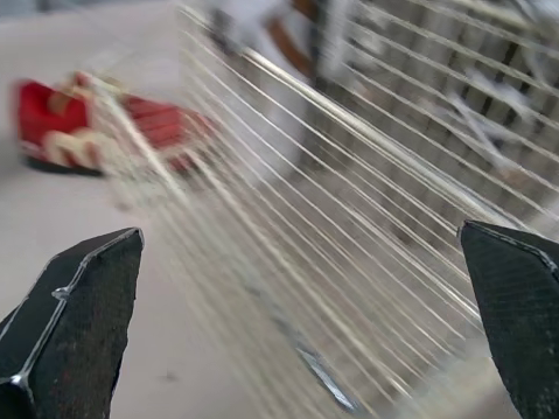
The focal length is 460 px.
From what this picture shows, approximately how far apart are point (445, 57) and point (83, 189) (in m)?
0.269

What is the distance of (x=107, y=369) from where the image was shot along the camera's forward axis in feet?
0.265

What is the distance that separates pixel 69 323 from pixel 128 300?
1.11 inches

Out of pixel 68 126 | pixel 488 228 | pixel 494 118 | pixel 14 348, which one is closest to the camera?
pixel 14 348

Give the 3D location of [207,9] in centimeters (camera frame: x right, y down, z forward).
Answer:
(-3.8, -10.3, 23.0)

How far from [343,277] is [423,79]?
0.136 meters

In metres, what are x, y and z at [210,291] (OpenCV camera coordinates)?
(-0.043, 0.051, 0.285)

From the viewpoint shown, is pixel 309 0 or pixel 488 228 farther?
pixel 309 0

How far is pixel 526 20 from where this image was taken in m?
0.177

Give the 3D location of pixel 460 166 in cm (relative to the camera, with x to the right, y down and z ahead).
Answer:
(9.7, -2.3, 24.7)

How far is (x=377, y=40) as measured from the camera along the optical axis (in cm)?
24.5

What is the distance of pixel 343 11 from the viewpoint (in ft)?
0.791

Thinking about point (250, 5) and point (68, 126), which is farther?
point (68, 126)

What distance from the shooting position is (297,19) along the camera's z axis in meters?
0.229

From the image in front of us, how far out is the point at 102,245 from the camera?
0.266ft

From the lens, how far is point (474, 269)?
9.8 centimetres

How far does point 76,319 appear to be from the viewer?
0.223ft

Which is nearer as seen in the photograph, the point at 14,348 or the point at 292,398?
the point at 14,348

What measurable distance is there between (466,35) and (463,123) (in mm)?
46

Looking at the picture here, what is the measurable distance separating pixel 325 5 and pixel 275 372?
19.8cm

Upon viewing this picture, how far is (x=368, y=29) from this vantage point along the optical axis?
0.245 meters

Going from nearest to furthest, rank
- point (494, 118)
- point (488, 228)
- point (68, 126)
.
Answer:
point (488, 228)
point (494, 118)
point (68, 126)

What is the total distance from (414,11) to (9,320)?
22.3 cm
